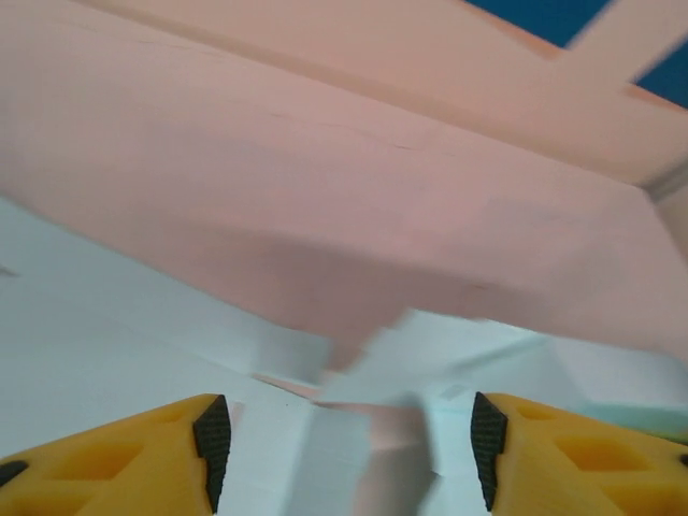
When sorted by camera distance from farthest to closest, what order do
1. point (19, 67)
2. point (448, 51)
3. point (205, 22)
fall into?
point (448, 51) → point (205, 22) → point (19, 67)

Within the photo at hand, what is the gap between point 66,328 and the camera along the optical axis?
0.236 meters

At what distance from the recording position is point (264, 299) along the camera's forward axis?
0.300 metres

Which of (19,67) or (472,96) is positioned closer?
(19,67)

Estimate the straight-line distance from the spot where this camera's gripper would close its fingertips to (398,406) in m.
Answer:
0.223

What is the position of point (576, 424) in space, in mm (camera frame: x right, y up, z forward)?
(41, -29, 74)

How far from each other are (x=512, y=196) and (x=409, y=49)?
209mm

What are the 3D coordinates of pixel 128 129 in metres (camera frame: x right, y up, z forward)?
(-0.164, 0.097, 0.318)

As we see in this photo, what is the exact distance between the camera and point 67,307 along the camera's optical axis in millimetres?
241

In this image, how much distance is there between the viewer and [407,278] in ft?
1.213

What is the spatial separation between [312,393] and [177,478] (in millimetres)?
219

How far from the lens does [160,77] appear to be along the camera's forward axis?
1.170 ft

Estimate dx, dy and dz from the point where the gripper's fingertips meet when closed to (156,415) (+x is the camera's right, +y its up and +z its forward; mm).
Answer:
(-37, 5, -14)

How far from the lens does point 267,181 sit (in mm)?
353

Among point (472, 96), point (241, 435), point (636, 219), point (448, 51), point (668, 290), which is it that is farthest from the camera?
point (636, 219)

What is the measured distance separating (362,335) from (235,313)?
97 mm

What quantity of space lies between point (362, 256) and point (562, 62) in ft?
1.151

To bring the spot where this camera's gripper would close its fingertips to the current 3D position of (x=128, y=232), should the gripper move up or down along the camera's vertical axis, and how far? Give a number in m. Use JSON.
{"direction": "up", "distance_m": 0.051}

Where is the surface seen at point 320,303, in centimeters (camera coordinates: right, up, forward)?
(-1.8, -3.5, 31.8)

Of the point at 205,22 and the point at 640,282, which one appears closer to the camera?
the point at 205,22

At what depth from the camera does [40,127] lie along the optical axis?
28.7 centimetres

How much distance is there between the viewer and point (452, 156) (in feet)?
1.624

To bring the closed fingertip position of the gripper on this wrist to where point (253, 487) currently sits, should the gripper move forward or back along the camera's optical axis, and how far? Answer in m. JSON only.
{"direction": "forward", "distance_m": 0.145}

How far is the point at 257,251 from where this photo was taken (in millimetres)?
316

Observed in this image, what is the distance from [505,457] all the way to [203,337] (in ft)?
0.740

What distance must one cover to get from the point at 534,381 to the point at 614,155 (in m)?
0.586
